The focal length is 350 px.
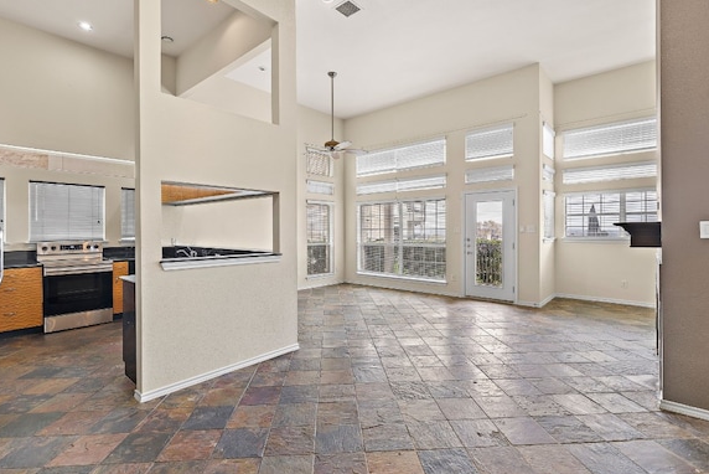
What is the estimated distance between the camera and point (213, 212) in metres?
5.88

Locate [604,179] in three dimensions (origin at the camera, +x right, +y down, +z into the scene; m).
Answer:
(4.16, -0.96, 5.91)

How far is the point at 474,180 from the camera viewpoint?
21.0 ft

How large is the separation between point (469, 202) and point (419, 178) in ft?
3.85

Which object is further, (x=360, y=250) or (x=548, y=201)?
(x=360, y=250)

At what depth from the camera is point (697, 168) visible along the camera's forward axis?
93.1 inches

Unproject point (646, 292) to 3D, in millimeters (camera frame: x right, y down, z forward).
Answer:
(4604, 868, 5614)

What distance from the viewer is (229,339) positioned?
3.17 m

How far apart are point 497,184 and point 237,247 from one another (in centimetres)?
464

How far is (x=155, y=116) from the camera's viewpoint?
8.85 feet

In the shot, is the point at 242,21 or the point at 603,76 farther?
the point at 603,76

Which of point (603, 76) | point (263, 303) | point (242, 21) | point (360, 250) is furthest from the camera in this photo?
point (360, 250)

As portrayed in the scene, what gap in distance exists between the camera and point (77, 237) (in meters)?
4.80

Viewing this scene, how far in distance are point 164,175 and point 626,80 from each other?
267 inches

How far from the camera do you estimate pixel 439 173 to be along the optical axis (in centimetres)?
683

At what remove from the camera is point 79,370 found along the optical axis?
317 centimetres

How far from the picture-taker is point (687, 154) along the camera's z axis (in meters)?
2.39

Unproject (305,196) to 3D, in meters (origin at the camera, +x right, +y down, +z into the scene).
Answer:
(-1.01, -0.84, 7.35)

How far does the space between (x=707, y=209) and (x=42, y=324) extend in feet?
21.0

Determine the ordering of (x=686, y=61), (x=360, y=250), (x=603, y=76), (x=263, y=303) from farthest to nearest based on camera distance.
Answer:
(x=360, y=250)
(x=603, y=76)
(x=263, y=303)
(x=686, y=61)

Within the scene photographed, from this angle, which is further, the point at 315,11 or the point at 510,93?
the point at 510,93

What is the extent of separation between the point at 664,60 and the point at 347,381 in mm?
3318

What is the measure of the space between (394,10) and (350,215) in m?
4.53
